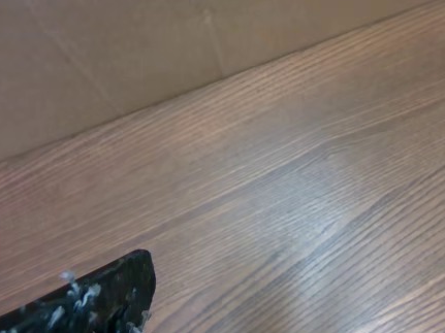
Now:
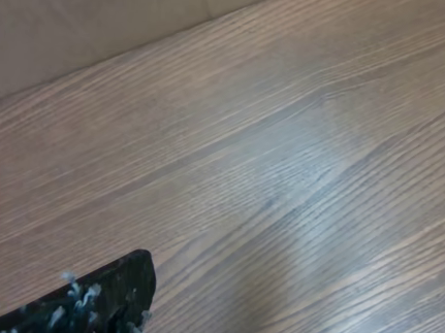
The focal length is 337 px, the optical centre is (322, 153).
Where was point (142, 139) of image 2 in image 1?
[154, 192]
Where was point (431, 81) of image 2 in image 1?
[430, 135]
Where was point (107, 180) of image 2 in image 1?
[118, 232]
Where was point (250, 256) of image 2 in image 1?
[254, 310]
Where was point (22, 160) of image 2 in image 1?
[38, 212]
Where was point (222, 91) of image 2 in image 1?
[231, 145]
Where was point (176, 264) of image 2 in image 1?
[180, 318]
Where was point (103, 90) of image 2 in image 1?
[120, 144]
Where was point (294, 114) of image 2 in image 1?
[300, 168]
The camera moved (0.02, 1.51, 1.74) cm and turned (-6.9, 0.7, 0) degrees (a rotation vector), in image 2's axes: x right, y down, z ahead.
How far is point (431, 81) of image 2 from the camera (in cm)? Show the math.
Same point in image 1: (430, 135)
Lens distortion: small
With the camera's turn undone = (430, 135) rotated by (6.9, -0.7, 0) degrees = (427, 94)
Parallax in y = 94 − 81 = 13 px
Pixels from centre = 94 − 153 = -59 px
Depth = (focal length × move down − pixels from centre × move ahead) ÷ parallax = (337 × 1.51 − (-59) × 1.74) ÷ 13 = (508.87 − (-102.66)) ÷ 13 = 611.53 ÷ 13 = 47.0 cm
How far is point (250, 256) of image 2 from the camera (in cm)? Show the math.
Same point in image 1: (254, 310)
Lens distortion: small
With the camera's turn undone = (254, 310) rotated by (6.9, -0.7, 0) degrees = (253, 263)
Parallax in y = 263 − 256 = 7 px, too small to triangulate
Estimated depth ≈ 38.8 cm
